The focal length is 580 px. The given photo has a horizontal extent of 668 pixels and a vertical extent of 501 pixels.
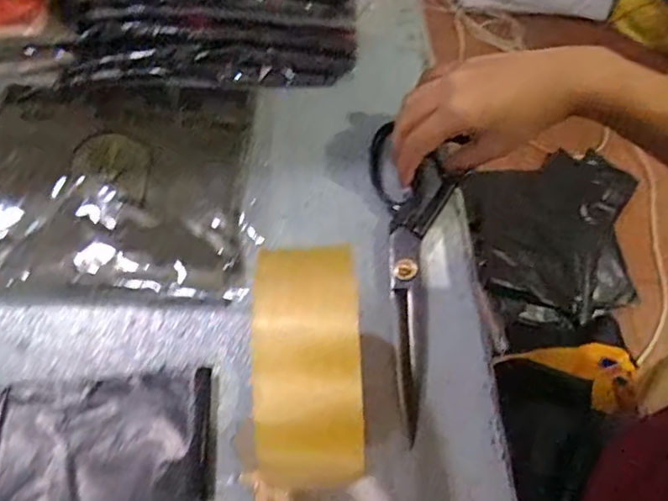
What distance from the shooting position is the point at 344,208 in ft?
1.46

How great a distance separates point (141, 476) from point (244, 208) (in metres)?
0.20

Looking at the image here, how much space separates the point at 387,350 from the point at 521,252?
0.78 meters

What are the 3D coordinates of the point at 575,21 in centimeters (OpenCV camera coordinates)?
(65.5, -62.2, 155.4)

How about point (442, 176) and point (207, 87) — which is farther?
point (207, 87)

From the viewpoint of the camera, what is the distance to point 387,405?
368mm

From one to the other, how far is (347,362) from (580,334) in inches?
34.38

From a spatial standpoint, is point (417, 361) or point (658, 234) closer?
point (417, 361)

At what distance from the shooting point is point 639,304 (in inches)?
45.53

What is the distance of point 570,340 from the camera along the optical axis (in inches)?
39.80

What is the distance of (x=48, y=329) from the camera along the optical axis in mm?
390

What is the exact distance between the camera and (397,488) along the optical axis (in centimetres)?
34.3

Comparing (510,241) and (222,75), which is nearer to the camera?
(222,75)

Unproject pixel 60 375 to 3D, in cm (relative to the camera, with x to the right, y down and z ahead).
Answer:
(-17.6, 8.1, 37.5)

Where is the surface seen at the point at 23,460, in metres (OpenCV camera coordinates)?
(-0.184, 0.124, 0.344)

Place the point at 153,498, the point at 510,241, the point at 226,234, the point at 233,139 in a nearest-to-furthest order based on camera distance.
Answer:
the point at 153,498 < the point at 226,234 < the point at 233,139 < the point at 510,241

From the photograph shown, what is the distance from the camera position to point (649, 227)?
1168mm

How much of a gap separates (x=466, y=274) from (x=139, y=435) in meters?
0.24

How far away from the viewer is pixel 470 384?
0.38 metres

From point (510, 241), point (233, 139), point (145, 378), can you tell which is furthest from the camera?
point (510, 241)

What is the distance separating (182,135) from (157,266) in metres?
0.12

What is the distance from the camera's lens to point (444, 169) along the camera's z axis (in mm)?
445

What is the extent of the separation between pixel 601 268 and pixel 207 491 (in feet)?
3.22
